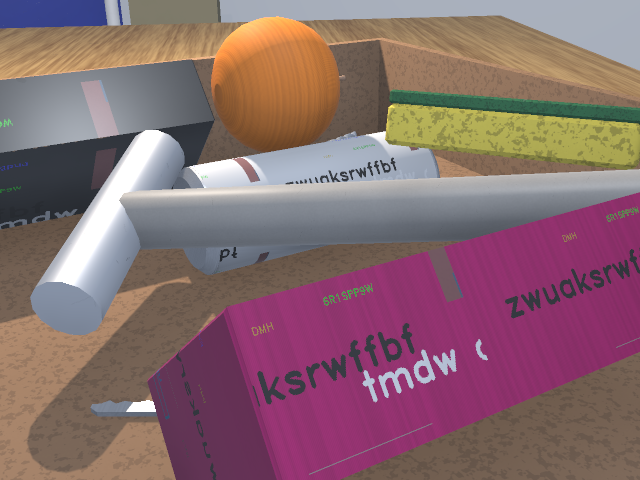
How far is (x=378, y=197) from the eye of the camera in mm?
274

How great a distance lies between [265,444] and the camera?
13.5 cm

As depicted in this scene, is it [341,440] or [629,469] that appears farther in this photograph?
[629,469]

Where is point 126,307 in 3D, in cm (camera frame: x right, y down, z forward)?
(-8.7, 3.0, 32.3)

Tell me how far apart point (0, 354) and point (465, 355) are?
0.689ft

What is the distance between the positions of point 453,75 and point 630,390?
0.907 feet

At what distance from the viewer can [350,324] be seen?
149 millimetres

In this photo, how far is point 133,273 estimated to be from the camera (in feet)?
1.159

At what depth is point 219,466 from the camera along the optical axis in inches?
6.61

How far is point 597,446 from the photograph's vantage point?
23.5cm

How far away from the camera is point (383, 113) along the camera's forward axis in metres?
0.565

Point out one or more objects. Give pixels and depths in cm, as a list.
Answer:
- hammer (283,218): 27.9 cm

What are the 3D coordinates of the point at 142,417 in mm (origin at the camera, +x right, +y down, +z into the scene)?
(-63, 63, 252)

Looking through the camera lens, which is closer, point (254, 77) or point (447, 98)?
point (447, 98)

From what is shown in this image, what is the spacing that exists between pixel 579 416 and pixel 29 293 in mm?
246

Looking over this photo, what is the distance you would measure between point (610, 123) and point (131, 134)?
0.736ft

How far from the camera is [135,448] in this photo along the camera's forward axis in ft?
0.779

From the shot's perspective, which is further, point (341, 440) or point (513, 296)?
point (513, 296)
